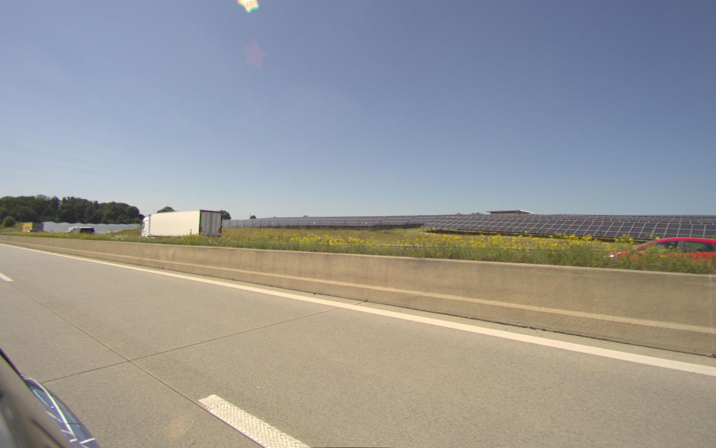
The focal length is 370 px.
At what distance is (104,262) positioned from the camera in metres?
17.9

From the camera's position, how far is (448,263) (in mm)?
6440

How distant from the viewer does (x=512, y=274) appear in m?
5.70

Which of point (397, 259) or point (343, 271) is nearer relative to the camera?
point (397, 259)

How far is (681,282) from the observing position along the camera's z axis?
4.45 m

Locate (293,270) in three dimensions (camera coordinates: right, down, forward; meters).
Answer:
(-1.43, 1.12, 9.03)

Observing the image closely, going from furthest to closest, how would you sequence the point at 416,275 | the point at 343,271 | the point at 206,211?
1. the point at 206,211
2. the point at 343,271
3. the point at 416,275

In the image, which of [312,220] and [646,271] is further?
[312,220]

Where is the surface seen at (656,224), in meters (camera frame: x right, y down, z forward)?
(35.68, 0.16, 43.63)

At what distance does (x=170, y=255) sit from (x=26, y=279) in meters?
4.05

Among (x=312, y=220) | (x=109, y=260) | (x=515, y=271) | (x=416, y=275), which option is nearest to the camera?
(x=515, y=271)

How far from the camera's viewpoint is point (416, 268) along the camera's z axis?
6.80 m

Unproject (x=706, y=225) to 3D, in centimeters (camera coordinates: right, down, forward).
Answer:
(3865, 32, 4064)

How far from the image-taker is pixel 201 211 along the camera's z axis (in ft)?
131

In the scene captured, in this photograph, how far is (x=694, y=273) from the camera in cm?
439

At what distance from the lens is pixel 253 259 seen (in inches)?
402

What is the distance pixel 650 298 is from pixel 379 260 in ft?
13.8

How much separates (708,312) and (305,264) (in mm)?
6845

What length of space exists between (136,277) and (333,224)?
5850 centimetres

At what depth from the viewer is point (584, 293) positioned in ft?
16.5

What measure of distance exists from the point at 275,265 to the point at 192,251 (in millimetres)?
4639

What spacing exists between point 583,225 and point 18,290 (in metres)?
54.2
